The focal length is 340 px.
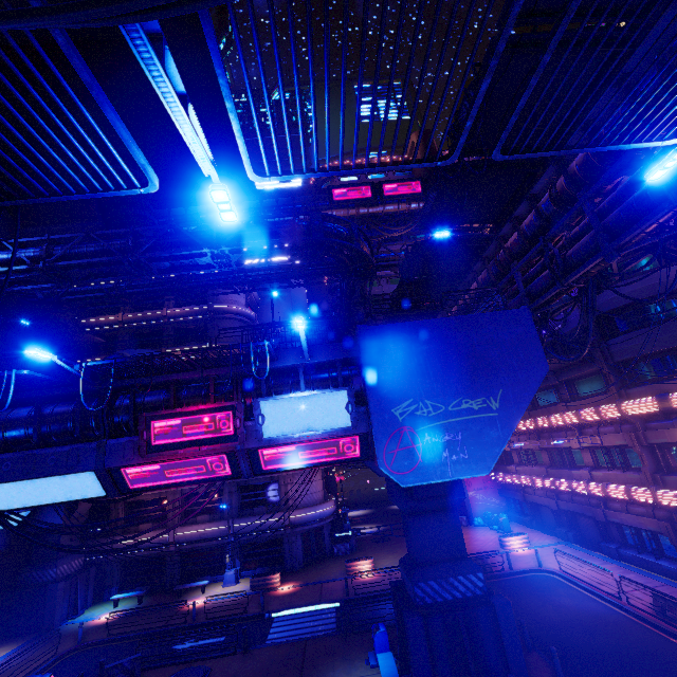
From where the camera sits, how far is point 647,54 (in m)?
3.76

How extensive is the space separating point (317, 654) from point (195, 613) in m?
10.2

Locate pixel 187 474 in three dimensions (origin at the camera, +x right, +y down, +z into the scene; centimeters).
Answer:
(-570, 514, 1280)

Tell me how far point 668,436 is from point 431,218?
55.8 feet

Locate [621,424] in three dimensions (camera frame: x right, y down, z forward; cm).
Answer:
(1742, 531, 2084)

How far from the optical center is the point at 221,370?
1322 centimetres

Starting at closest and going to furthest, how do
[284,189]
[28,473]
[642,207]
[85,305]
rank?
[642,207], [28,473], [85,305], [284,189]

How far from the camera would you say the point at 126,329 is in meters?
38.4

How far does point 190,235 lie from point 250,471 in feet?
48.0

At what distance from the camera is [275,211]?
51.2m

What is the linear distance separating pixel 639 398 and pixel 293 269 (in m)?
24.9

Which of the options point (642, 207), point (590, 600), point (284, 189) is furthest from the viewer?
point (284, 189)

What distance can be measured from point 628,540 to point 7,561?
42.9 metres

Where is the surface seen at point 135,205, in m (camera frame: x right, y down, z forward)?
(-24.55, -16.09, 41.03)

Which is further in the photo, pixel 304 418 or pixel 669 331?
pixel 669 331

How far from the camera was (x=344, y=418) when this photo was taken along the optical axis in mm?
12570

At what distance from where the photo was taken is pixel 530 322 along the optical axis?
1399cm

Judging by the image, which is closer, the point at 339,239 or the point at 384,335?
the point at 384,335

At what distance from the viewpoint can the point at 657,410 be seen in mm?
18031

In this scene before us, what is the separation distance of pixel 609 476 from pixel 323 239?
23687 millimetres

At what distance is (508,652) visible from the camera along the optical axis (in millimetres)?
12242

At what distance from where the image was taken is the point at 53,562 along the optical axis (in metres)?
25.3

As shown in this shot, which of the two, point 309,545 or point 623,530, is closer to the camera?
point 623,530
